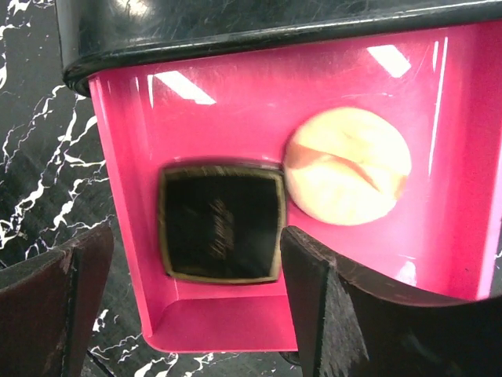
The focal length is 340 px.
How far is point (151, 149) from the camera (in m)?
0.176
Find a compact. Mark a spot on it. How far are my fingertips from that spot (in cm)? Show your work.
Where the fingertips would meet: at (194, 232), depth: about 14.9 cm
Compact: at (222, 202), depth: about 17.4 cm
Forward = object depth - fingertip depth = 17.4 - 14.9 = 2.5 cm
Right of the fingertips: about 1.3 cm
Down from the fingertips: about -1.2 cm
Distance = sqrt(forward^2 + right^2 + down^2) = sqrt(2.5^2 + 1.3^2 + (-1.2)^2) = 3.1 cm
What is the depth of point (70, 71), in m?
0.135
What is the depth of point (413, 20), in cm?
11.0
